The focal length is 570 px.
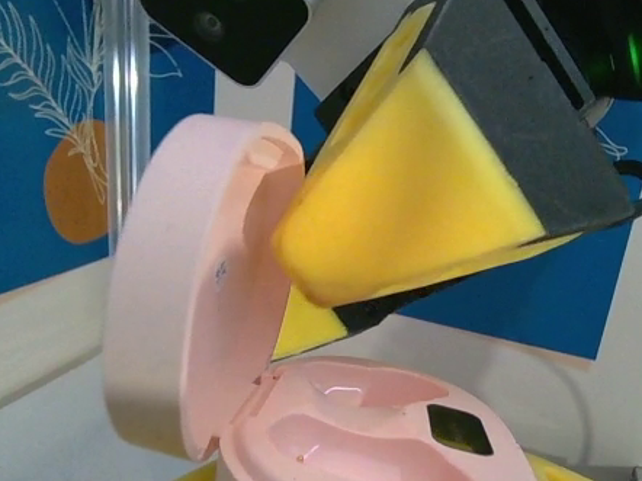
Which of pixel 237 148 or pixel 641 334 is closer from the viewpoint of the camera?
pixel 237 148

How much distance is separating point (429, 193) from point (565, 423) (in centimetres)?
69.6

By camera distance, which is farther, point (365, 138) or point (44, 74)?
point (44, 74)

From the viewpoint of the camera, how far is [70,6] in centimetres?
71.4

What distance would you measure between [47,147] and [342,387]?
0.721m

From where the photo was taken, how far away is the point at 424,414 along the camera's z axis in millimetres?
78

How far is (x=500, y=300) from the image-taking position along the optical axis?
26.54 inches

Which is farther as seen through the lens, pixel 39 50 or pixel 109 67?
pixel 109 67

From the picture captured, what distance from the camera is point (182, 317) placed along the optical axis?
65 millimetres

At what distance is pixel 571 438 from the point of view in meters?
0.673

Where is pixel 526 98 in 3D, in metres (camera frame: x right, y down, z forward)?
(0.035, -0.024, 0.096)

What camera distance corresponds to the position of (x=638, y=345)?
62.0cm

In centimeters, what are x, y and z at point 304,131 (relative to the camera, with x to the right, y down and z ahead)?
(-1.9, -13.6, 73.1)

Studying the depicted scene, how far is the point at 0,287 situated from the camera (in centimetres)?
68.7

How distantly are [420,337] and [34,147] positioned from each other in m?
0.516

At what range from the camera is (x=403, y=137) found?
84 mm

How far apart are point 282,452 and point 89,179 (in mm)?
786
